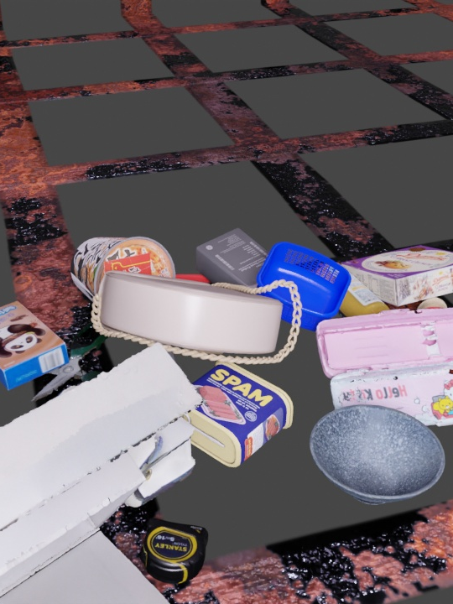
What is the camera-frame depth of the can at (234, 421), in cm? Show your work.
Edges: (200, 377), (289, 427)
Actual span across the line of sight ≈ 11.7 cm
Span in pixels = sqrt((289 - 200)^2 + (427 - 377)^2) = 102 px
Focal length ≈ 770 px
Depth = focal length * actual span / span in pixels = 770 * 11.7 / 102 = 88.3 cm
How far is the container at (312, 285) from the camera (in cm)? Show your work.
Edges: (258, 271), (341, 306)
Actual span across the line of sight ≈ 12.0 cm
Span in pixels = sqrt((341 - 258)^2 + (306 - 271)^2) = 90 px
Depth = focal length * actual span / span in pixels = 770 * 12.0 / 90 = 102.7 cm
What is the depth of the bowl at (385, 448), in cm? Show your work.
Edges: (311, 454), (445, 455)
Actual span across the line of sight ≈ 14.1 cm
Span in pixels = sqrt((445 - 311)^2 + (455 - 454)^2) = 134 px
Depth = focal length * actual span / span in pixels = 770 * 14.1 / 134 = 81.0 cm
